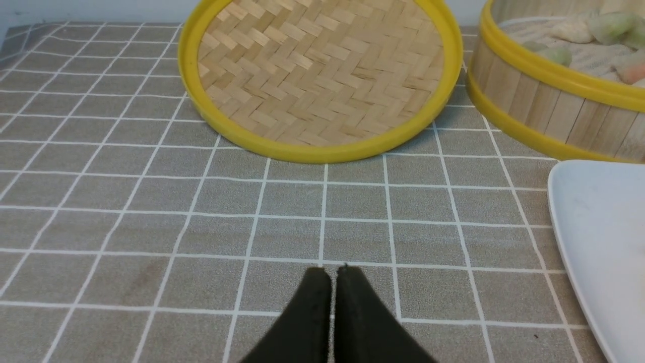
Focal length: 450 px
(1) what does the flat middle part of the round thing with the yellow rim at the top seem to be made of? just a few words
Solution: woven bamboo strips
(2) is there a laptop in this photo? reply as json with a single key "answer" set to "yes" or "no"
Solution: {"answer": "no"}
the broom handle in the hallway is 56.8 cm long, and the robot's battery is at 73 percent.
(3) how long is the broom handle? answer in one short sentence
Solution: the broom handle is 56.8 cm long.
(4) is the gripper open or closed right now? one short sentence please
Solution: the gripper looks closed.
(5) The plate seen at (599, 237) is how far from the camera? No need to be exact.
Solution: 30 cm
